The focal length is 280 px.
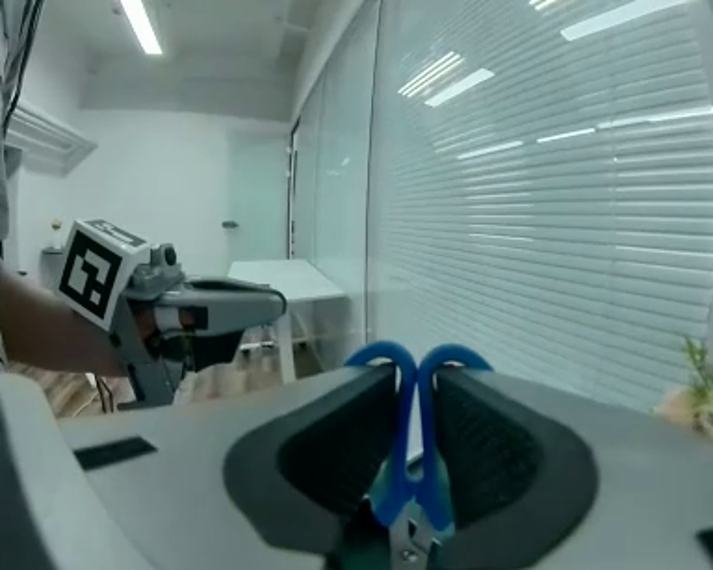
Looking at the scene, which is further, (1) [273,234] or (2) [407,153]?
(1) [273,234]

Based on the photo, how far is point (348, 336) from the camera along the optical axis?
1532 millimetres

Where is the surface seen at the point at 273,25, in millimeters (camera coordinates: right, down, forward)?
(-1130, -2849, 2380)

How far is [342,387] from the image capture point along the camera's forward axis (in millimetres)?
97

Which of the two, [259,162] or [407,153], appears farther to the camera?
[259,162]

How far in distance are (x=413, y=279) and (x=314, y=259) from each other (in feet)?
4.733

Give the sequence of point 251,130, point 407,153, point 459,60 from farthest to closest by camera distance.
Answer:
point 251,130 > point 407,153 > point 459,60

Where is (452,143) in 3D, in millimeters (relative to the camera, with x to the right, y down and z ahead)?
(235, -357, 616)

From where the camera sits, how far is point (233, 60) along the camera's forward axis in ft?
9.571

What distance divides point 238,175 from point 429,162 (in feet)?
10.844

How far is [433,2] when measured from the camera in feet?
1.929

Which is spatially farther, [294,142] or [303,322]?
[294,142]

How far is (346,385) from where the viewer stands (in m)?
0.099

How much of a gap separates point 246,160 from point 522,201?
3.647 metres

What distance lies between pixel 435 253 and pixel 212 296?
0.618 m

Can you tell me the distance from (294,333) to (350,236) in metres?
1.485

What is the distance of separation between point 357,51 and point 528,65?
1218mm

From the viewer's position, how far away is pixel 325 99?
179.5 cm

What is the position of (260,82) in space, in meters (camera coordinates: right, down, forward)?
(-1.401, -2.565, 3.108)

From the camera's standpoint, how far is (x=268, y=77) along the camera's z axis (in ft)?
10.190

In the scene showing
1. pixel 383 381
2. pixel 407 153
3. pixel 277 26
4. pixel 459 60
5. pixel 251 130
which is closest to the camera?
pixel 383 381

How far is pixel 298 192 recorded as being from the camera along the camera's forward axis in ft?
9.924

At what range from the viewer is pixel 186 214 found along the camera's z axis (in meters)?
3.286
